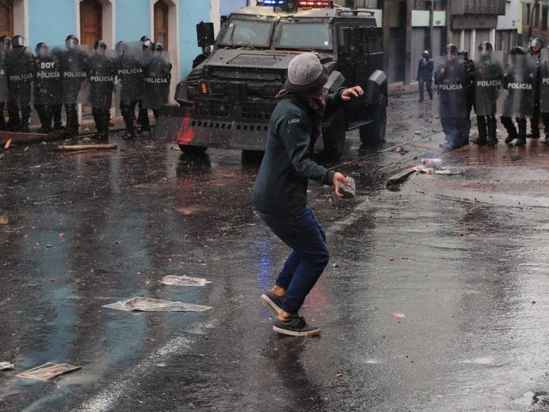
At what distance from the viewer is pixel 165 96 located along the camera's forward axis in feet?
64.7

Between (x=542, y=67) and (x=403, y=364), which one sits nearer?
(x=403, y=364)

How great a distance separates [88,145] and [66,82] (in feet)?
7.90

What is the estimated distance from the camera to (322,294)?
7800 mm

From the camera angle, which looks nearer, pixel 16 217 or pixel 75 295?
pixel 75 295

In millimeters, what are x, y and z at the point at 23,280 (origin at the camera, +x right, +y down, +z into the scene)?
(-1850, 551, 8231)

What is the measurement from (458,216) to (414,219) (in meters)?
0.53

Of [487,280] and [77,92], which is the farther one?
[77,92]

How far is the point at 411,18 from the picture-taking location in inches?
1731

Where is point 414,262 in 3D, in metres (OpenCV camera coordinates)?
(1.13, 0.45, 8.94)

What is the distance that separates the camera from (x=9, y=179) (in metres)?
14.1

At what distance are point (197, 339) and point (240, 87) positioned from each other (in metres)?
9.30

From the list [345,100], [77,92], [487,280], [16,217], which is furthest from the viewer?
[77,92]

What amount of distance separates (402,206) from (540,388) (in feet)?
21.2

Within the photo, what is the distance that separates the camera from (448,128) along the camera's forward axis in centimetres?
1868

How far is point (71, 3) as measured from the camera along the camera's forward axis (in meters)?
22.6

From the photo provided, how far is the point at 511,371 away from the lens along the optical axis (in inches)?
234

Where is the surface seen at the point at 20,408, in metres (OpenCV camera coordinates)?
(-1.21, 0.97, 5.34)

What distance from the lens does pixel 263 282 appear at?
8.20 metres

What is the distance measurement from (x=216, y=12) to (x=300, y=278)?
22211 millimetres

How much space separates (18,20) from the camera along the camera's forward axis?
2125 cm

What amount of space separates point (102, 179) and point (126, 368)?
8.27m

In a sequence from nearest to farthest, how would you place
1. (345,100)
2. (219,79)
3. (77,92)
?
(345,100) < (219,79) < (77,92)
